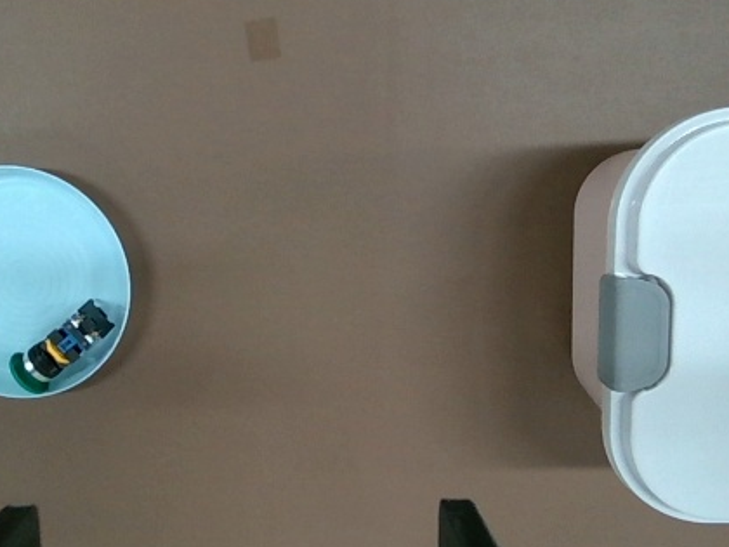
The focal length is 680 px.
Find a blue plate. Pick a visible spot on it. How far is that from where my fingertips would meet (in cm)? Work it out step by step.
Where the fingertips would meet: pixel (244, 513), depth: about 16.4 cm
Blue plate: pixel (9, 247), depth: about 53.7 cm
Forward = object depth - fingertip depth = 53.7 - 16.4 = 37.3 cm
Right of the fingertips: about -21.2 cm
Down from the fingertips: about -7.2 cm
Straight-line distance = sqrt(forward^2 + right^2 + down^2) = sqrt(37.3^2 + (-21.2)^2 + (-7.2)^2) = 43.5 cm
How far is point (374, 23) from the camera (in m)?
0.489
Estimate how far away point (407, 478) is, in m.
0.547
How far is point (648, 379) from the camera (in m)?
0.367
